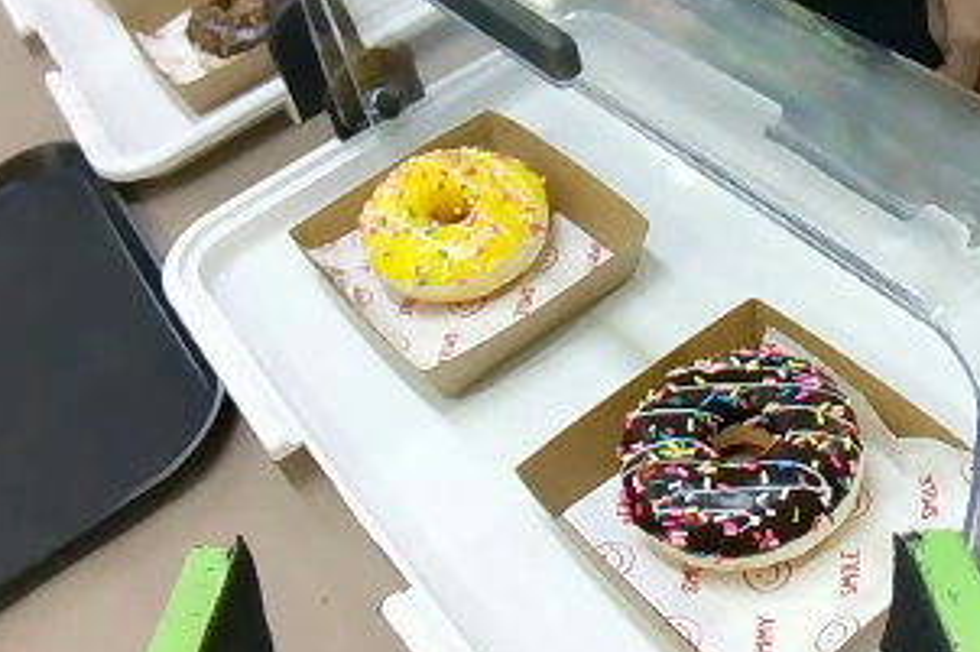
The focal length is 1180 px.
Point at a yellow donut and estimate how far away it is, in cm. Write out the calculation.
Pixel: (459, 218)
Edges: (361, 227), (546, 227)
Span in the image = 546 − 361 = 185 px
Actual span ≈ 9.3 cm
Distance from the camera = focal length × actual span ÷ span in the image = 1180 × 9.3 ÷ 185 = 59.3 cm
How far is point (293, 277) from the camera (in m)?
0.595
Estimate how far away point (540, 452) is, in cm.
45.9
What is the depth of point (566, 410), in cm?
50.7
